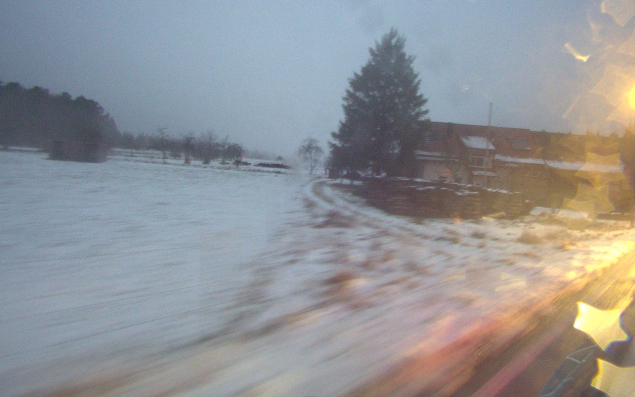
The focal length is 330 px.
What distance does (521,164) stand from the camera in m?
36.4

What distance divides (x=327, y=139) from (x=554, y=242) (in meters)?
29.3

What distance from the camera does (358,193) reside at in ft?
84.8

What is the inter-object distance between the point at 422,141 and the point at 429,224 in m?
26.6

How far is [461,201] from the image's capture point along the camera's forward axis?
1776 cm

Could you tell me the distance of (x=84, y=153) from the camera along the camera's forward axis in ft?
145

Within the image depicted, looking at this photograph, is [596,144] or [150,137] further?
[150,137]

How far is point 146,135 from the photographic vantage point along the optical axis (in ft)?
201

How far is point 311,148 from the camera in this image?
203 ft

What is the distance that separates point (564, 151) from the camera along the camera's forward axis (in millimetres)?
38629

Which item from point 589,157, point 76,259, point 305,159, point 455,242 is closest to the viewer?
point 76,259

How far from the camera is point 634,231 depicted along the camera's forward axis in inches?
565

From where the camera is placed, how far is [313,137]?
61.8m

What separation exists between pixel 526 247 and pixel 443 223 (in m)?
5.36

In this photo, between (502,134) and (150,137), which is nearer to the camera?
(502,134)

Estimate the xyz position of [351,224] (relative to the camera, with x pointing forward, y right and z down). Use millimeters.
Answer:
(11527, 1344, 1017)

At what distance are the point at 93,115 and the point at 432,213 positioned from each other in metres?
66.6

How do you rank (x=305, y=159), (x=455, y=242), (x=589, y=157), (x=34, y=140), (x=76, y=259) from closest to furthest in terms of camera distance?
(x=76, y=259)
(x=455, y=242)
(x=589, y=157)
(x=305, y=159)
(x=34, y=140)

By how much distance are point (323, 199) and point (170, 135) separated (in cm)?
5184

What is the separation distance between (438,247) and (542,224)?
12547 millimetres

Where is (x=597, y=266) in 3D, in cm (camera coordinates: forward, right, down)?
(684, 593, 143)

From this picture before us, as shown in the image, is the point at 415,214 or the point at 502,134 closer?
the point at 415,214

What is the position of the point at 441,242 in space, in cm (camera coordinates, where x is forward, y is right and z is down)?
(1046, 407, 148)
